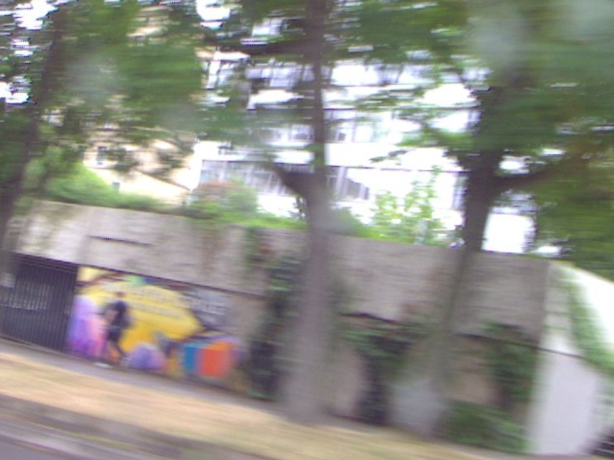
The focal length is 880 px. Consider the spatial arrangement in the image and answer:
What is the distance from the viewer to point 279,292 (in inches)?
738

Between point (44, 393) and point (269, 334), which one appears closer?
point (44, 393)

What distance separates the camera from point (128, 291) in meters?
21.4

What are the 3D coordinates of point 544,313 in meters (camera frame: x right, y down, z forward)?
(4.15, 1.47, 16.28)

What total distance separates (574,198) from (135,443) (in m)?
5.85

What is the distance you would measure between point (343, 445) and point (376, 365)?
8260 mm

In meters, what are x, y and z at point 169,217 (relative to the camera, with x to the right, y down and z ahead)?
(-3.39, -0.29, 21.42)

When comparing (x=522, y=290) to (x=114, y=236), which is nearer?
(x=522, y=290)

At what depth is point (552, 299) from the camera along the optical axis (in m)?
16.3

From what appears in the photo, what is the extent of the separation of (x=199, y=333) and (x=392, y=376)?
197 inches

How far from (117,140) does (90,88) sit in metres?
6.41

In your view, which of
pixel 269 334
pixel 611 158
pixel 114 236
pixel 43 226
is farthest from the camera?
pixel 43 226

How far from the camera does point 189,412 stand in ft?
33.6

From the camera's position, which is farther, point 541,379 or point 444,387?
point 541,379

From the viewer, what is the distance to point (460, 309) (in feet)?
34.2

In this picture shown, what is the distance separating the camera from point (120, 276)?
21.7 meters

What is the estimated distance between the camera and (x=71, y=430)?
8.53m

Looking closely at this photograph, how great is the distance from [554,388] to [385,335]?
3.18 m

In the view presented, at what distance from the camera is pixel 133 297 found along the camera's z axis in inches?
837

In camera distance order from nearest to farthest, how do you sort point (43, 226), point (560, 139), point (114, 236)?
point (560, 139), point (114, 236), point (43, 226)

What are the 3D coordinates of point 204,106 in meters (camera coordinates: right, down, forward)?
(-1.13, -1.27, 9.53)

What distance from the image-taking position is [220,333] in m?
19.8

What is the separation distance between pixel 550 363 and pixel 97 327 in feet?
36.7
